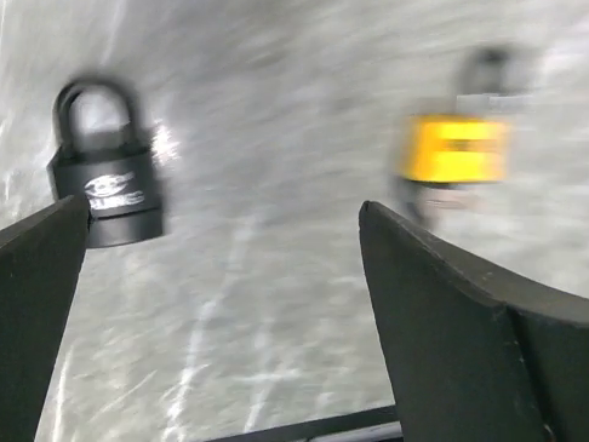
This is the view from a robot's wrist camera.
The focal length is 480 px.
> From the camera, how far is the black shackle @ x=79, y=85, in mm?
238 millimetres
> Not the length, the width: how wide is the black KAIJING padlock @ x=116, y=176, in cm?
5.1 centimetres
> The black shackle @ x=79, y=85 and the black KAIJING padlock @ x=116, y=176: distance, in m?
0.049 metres
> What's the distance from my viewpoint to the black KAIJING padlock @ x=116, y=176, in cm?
24.2 centimetres
